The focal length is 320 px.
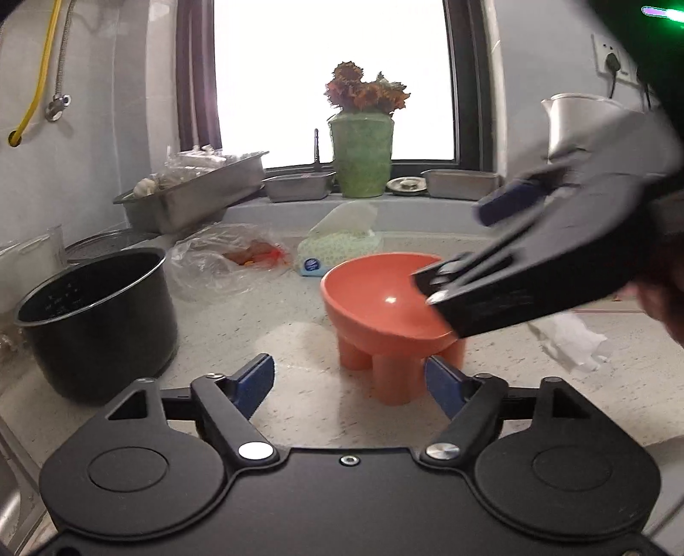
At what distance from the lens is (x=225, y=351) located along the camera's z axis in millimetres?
320

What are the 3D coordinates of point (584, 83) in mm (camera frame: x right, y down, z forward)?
(404, -341, 361)

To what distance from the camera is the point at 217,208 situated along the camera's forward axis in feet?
1.831

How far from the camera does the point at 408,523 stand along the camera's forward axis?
4.0 centimetres

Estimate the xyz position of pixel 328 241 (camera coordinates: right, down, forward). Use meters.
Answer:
(-0.035, -0.059, 0.484)

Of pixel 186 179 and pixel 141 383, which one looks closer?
pixel 141 383

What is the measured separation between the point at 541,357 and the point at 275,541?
1.032ft

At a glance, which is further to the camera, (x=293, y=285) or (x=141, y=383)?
(x=293, y=285)

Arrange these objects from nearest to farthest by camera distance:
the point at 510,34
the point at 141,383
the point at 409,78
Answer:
the point at 141,383, the point at 510,34, the point at 409,78

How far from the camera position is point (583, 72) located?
0.352m

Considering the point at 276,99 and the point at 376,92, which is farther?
the point at 276,99

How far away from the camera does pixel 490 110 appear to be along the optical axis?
51.8 centimetres

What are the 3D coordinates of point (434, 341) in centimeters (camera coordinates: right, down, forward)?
(5.1, 3.8, 18.9)

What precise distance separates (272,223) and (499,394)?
561mm

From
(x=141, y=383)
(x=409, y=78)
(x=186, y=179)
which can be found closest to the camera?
(x=141, y=383)

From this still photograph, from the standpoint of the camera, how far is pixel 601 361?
0.829 ft

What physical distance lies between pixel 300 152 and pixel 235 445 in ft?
2.541

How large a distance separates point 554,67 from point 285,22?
2.021ft

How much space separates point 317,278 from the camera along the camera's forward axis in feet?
1.626

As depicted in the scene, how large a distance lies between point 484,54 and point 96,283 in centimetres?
76.1

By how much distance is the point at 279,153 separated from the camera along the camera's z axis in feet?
2.467

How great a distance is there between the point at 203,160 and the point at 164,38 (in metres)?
0.443

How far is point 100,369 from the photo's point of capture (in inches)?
7.97
